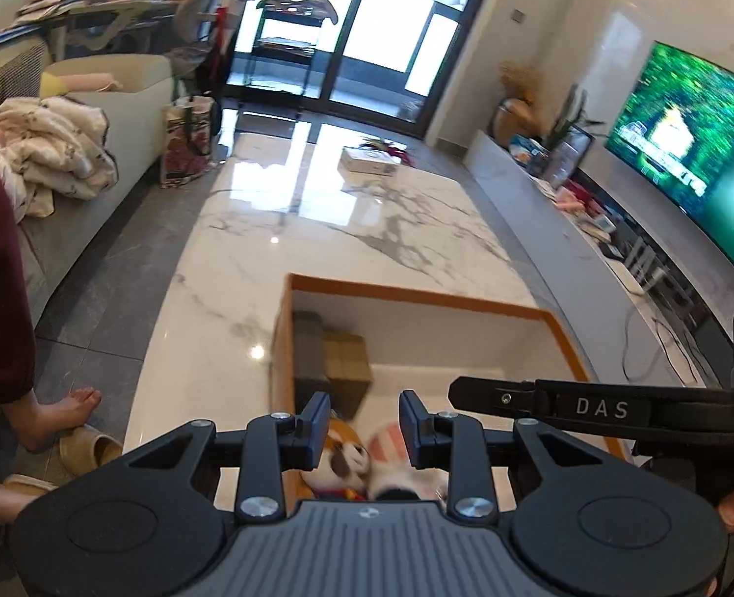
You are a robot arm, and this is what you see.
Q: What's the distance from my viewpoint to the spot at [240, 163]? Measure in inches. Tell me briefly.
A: Roughly 26.3 in.
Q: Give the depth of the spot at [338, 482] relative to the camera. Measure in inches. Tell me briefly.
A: Maybe 9.5 in.
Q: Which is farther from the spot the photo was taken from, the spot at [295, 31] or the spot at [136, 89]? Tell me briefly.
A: The spot at [295, 31] lies farther out.
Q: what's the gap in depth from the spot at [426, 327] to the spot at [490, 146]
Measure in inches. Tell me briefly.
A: Close to 72.0 in.
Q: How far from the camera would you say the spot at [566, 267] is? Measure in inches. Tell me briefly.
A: Somewhere near 57.4 in.
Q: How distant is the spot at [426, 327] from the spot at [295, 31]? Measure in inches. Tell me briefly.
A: Roughly 99.6 in.
